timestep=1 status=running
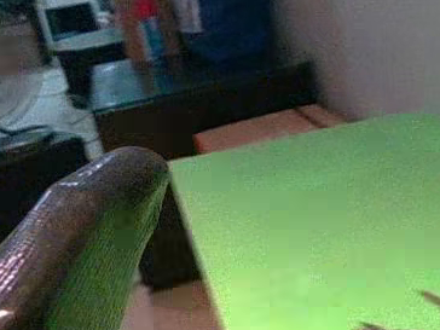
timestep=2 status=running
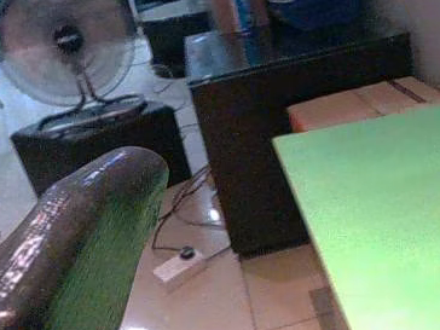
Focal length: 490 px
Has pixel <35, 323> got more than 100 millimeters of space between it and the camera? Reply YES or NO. NO.
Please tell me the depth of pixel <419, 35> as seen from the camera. 1048 millimeters.
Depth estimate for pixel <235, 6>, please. 1345 millimeters.
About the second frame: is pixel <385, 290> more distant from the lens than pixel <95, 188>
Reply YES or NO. YES.
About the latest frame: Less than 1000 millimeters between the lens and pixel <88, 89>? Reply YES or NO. NO.
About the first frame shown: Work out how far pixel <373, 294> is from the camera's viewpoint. 436 millimeters.
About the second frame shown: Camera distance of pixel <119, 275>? 87 millimeters.
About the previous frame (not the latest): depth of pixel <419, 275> 445 millimeters.
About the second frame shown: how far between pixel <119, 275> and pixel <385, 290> 389 millimeters.
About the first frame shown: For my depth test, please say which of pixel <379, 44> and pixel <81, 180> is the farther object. Pixel <379, 44>.
